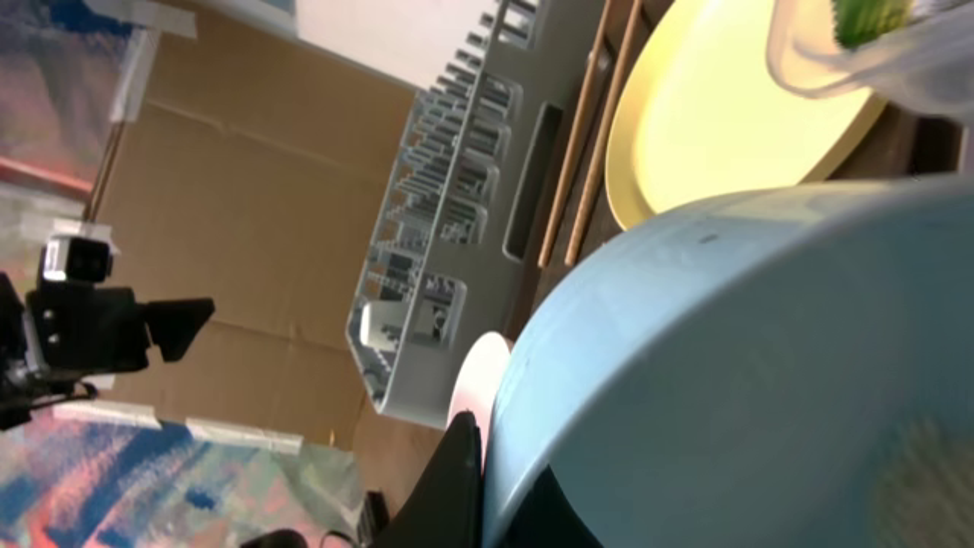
Operator: Which direction, right or left, would a robot push the light blue bowl at (735, 352) to get it to the grey dish rack at (445, 261)?
Robot: left
Operator: With the camera as the reference point, is the light blue bowl at (735, 352) farther or closer than the yellow plate at (716, 136)?
Robot: closer
Operator: Sideways direction to move the gripper toward the yellow plate at (716, 136)?
Robot: right
Operator: Should the gripper move down or up in the image to line up with the yellow plate at (716, 136)?
Robot: up
Operator: Answer farther or closer: relative to the camera, which way must the grey dish rack at (445, 261) move to reach the yellow plate at (716, 136)?
Robot: closer
